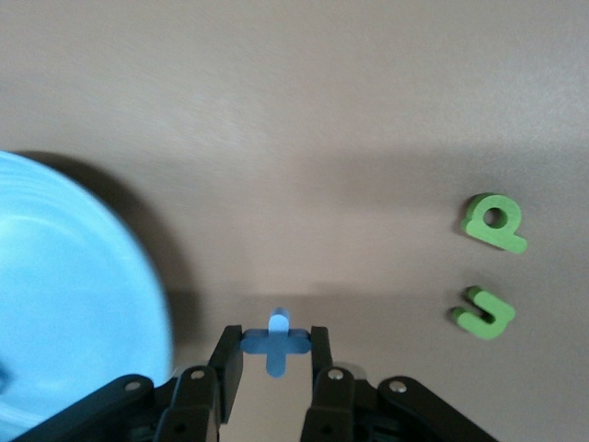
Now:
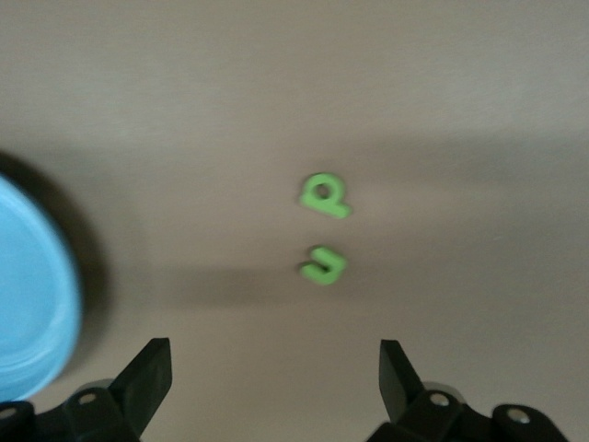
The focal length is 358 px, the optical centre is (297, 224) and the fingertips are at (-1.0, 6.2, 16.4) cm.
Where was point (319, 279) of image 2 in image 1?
[477, 331]
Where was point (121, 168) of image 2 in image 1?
[229, 182]
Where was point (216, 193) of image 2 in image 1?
[349, 215]
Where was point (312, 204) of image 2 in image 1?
[478, 234]
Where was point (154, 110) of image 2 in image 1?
[276, 112]
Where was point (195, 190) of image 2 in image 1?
[322, 210]
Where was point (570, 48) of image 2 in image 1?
out of view
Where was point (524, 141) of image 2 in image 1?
out of view
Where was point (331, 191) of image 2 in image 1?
[506, 217]
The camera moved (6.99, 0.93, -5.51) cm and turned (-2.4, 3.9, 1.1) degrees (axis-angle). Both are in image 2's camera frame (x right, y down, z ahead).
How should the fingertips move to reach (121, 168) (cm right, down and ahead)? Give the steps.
Same point in image 1: (229, 182)
Lens distortion: small
Without the rotation = (229, 182) rotated by (2.4, -3.9, -1.1) degrees = (202, 168)
Shift in x = 202 - 121 = 81 px
Pixels from centre = 202 - 297 = -95 px
Depth = (focal length × move right - pixels from centre × move ahead) / shift = (358 × 6.99 - (-95) × (-5.51)) / 81 = (2502.42 - 523.45) / 81 = 1978.97 / 81 = 24.4 cm
Right of the camera = (x - centre x) × depth / focal length = (121 - 297) × 24.4 / 358 = -12.0 cm
Down from the camera = (y - centre y) × depth / focal length = (168 - 224) × 24.4 / 358 = -3.8 cm
From the fingertips = (right, down, depth) - fingertips = (-12.0, -3.8, 24.4) - (-1.0, 6.2, 16.4) = (-11.0, -10.0, 8.0) cm
Between the fingers? no
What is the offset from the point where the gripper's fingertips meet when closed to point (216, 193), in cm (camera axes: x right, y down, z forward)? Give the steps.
Same point in image 1: (349, 215)
Lens distortion: small
Without the rotation = (349, 215) rotated by (2.4, -3.9, -1.1) degrees = (324, 199)
Shift in x = 324 - 216 = 108 px
Pixels from centre = 324 - 297 = 27 px
Depth = (focal length × move right - pixels from centre × move ahead) / shift = (358 × 6.99 - 27 × (-5.51)) / 108 = (2502.42 - (-148.77)) / 108 = 2651.19 / 108 = 24.5 cm
Right of the camera = (x - centre x) × depth / focal length = (216 - 297) × 24.5 / 358 = -5.5 cm
Down from the camera = (y - centre y) × depth / focal length = (193 - 224) × 24.5 / 358 = -2.1 cm
From the fingertips = (right, down, depth) - fingertips = (-5.5, -2.1, 24.5) - (-1.0, 6.2, 16.4) = (-4.5, -8.3, 8.1) cm
Between the fingers? no
